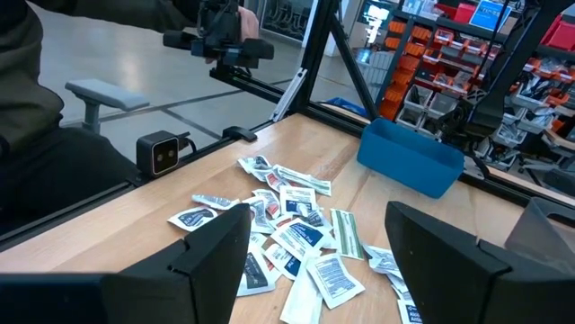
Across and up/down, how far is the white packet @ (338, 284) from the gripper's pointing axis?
0.040 m right, 0.171 m down
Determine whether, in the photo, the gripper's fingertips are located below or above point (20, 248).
above
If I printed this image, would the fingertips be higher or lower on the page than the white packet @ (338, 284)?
higher
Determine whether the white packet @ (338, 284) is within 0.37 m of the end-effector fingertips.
yes
